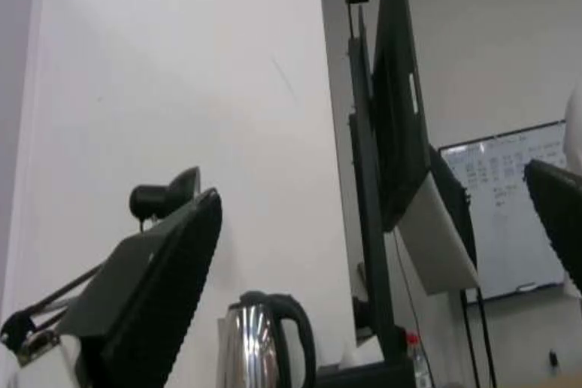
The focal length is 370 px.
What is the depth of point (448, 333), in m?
2.784
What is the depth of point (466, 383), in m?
2.711
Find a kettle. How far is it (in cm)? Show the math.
Position in the image: (262, 356)
Endpoints: (218, 355), (315, 355)
Size in the image = 315 - 218 = 97 px
Actual size ≈ 21.6 cm
Depth = focal length * actual size / size in the image = 370 * 21.6 / 97 = 82.4 cm
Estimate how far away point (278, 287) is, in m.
0.964
